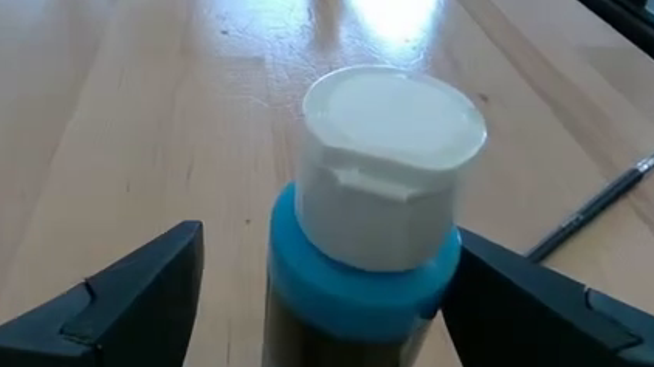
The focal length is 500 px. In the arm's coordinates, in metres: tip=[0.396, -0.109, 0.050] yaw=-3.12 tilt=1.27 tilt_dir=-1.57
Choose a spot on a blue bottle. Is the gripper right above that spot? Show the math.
Blue bottle: pixel (363, 242)
Spot straight below the gripper: (316, 244)
Offset right in the picture ≈ 0.002 m
Offset up in the picture ≈ -0.024 m
Picture right, in the arm's axes = (cos(yaw), sin(yaw)) = (cos(-3.12), sin(-3.12)) = (-1.000, -0.022)
Picture up, in the arm's axes = (-sin(yaw), cos(yaw)) = (0.022, -1.000)
Move = offset right × picture right + offset up × picture up = 0.002 × (-1.000, -0.022) + (-0.024) × (0.022, -1.000) = (-0.003, 0.024) m
Goal = tip + move = (0.396, -0.109) + (-0.003, 0.024) = (0.393, -0.085) m
Length of the move = √((-0.003)² + 0.024²) = 0.024 m
Lined up (within 0.02 m)? 0.024 ≥ 0.02, so no
